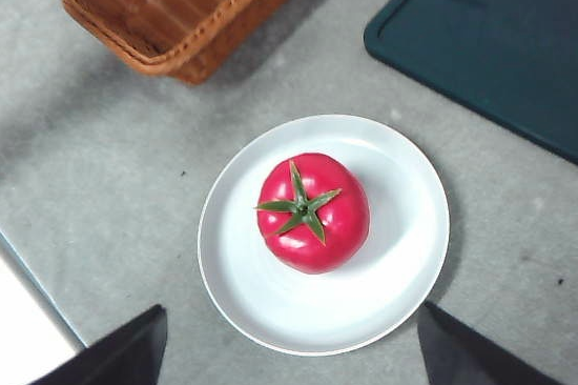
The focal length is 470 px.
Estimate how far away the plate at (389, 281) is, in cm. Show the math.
True span ~ 18.4 cm
Edge pixels: (198, 235), (448, 235)
Apparent span = 448 - 198 = 250 px
Distance = focal length * true span / apparent span = 470 * 18.4 / 250 = 34.6 cm
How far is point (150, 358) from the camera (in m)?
0.110
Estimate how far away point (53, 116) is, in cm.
49.0
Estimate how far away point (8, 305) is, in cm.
41.1
